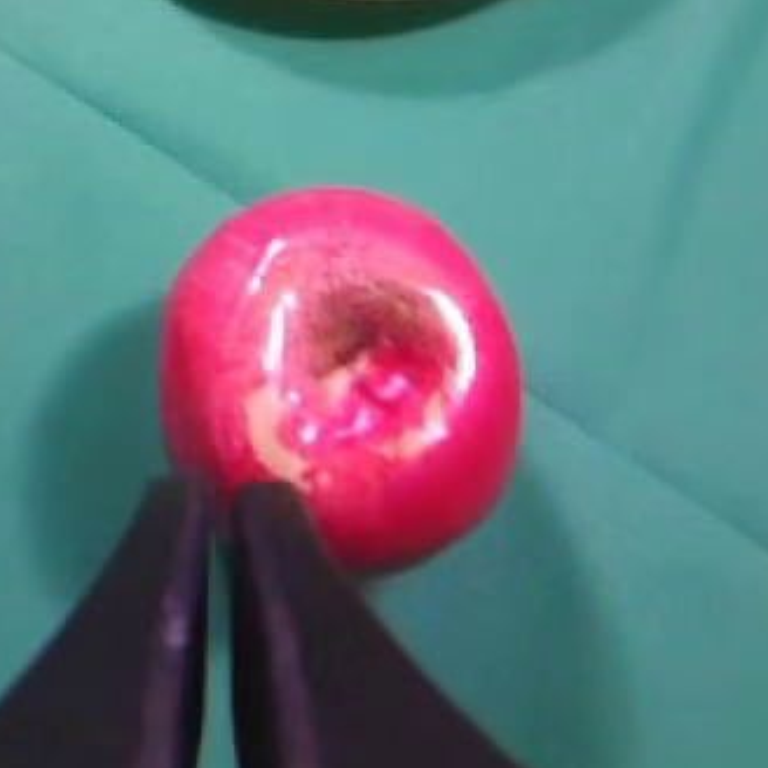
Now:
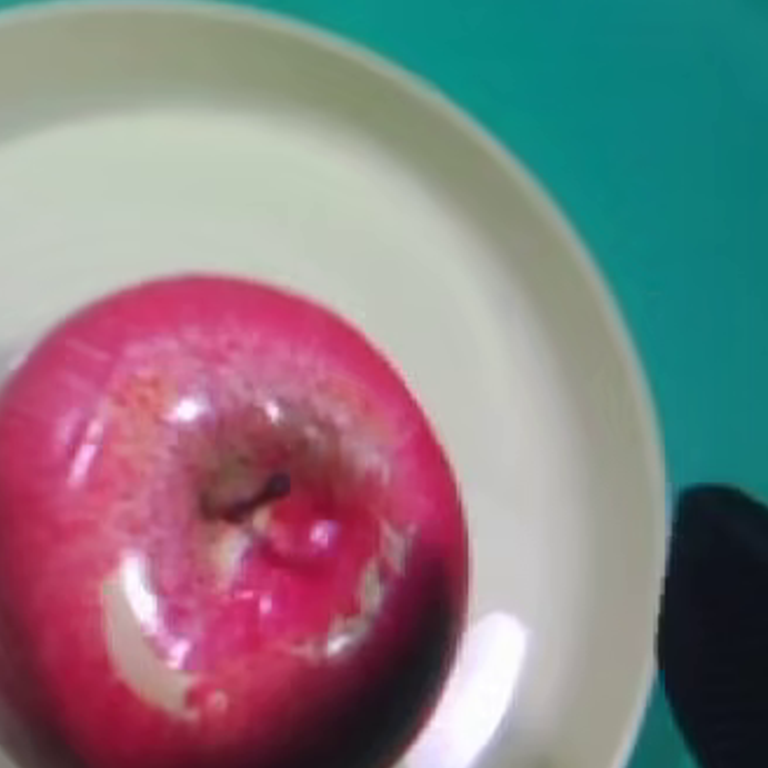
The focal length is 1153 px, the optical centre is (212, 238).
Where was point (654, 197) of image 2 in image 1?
out of view
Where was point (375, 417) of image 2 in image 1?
moved
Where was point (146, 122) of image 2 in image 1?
out of view
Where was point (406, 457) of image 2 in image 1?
moved
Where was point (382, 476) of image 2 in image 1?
moved
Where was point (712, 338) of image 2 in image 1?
out of view
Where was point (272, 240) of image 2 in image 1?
out of view
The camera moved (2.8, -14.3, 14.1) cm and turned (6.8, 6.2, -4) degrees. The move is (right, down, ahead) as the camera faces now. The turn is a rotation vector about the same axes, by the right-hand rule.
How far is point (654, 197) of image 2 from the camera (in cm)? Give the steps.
In image 1: out of view, so can't triangulate
Depth by eye: about 25.9 cm
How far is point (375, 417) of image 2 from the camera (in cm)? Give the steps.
In image 1: it moved, so can't triangulate
Depth by eye: about 15.7 cm
